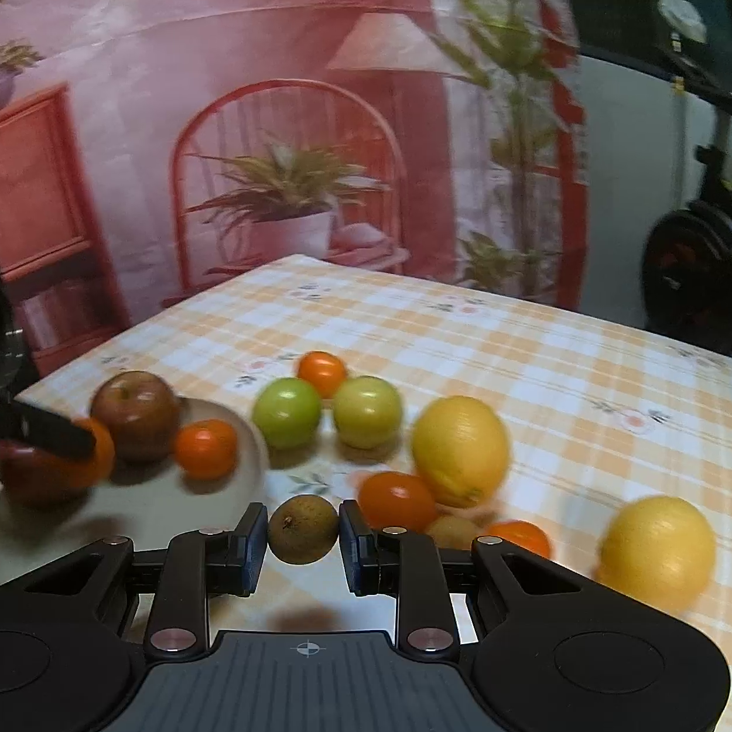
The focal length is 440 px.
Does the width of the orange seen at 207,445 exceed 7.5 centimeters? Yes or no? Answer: No
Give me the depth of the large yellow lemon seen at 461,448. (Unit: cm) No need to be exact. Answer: About 20 centimeters
